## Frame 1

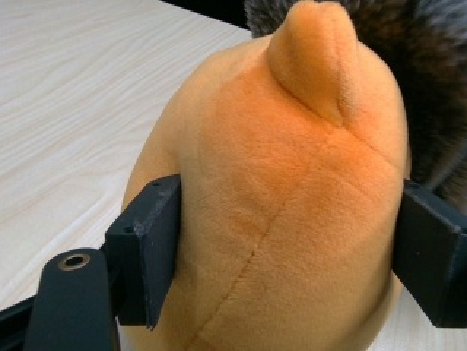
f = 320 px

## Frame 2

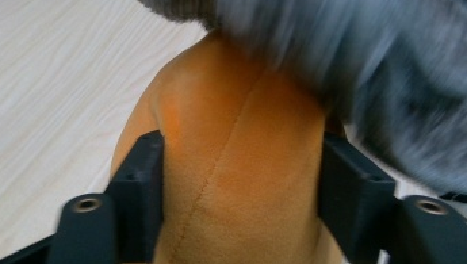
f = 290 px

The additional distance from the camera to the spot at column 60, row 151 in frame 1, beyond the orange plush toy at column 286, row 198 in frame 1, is 151 mm.
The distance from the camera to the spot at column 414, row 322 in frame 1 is 165 mm.
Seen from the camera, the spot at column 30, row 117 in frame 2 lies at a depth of 253 mm.
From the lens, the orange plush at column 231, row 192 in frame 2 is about 82 mm away.
